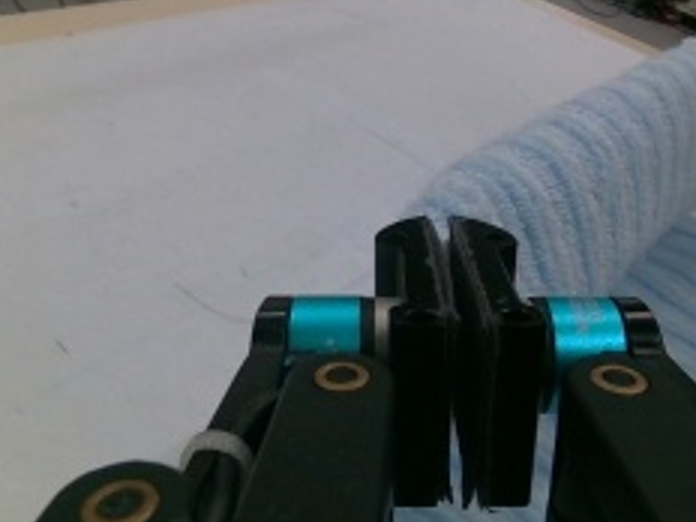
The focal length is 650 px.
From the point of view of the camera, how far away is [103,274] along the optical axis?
0.22m

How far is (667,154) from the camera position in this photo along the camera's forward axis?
217 millimetres

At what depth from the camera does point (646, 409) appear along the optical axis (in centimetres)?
6.5

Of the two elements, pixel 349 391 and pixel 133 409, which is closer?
pixel 349 391

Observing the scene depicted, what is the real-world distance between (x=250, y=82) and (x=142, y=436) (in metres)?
0.23

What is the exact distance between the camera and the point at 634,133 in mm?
206

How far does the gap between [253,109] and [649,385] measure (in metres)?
0.29

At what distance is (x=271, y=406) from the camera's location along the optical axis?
7.5 cm

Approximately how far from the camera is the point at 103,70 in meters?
0.33

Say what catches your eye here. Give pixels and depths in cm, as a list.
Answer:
- towel (616,160): 19.6 cm

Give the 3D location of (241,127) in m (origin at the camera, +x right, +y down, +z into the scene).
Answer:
(-0.051, -0.064, 0.315)

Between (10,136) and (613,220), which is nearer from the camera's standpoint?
(613,220)

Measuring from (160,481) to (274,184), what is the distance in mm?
230

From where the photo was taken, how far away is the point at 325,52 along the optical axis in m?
0.40

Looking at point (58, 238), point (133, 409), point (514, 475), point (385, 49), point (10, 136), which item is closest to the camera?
point (514, 475)

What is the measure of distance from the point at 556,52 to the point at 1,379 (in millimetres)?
445

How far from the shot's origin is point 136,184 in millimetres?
265

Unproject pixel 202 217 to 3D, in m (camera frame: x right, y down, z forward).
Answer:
(-0.057, -0.017, 0.257)
